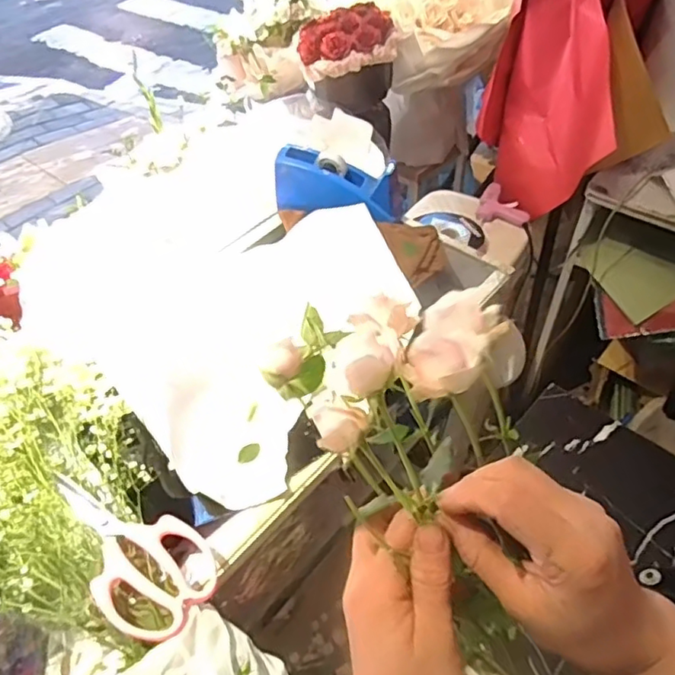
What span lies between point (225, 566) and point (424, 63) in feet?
4.34

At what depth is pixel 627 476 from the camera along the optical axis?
863 millimetres

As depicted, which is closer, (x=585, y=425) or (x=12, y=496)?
(x=12, y=496)

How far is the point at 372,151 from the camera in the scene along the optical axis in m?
1.43

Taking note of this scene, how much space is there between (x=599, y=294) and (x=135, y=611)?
3.438ft

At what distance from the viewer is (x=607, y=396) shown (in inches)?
62.99

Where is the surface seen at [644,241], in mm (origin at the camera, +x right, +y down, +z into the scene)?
(625, -194, 1171)

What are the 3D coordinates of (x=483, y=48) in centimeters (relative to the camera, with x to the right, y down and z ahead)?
(37.0, -73.4, 146.3)

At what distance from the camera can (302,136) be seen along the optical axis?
1445 millimetres

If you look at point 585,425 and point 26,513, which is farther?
point 585,425

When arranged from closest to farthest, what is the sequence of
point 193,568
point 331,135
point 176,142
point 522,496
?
point 522,496 < point 193,568 < point 331,135 < point 176,142

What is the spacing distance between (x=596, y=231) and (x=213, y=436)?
2.861 ft

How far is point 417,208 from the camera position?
4.338 feet

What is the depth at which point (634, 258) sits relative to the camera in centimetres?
117.4

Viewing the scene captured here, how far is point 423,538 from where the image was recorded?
0.28 metres

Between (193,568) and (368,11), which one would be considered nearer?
(193,568)

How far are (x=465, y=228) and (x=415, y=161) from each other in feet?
2.17

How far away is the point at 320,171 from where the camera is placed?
94.2 cm

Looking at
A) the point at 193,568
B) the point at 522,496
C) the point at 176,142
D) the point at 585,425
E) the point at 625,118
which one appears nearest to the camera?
the point at 522,496

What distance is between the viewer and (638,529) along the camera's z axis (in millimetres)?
815

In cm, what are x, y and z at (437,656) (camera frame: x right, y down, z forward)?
(4.7, 14.8, 26.8)

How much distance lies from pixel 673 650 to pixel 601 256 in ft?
3.42

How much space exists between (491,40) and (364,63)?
0.37 m
